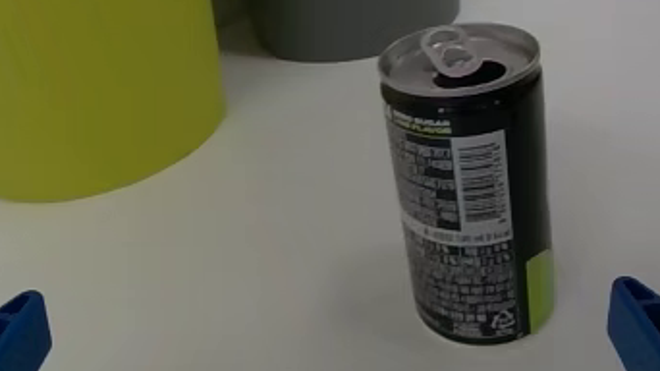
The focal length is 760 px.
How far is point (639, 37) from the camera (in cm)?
47.2
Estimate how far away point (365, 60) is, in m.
0.513
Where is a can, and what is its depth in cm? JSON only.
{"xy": [467, 149], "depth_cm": 22.9}
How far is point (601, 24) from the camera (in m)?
0.500
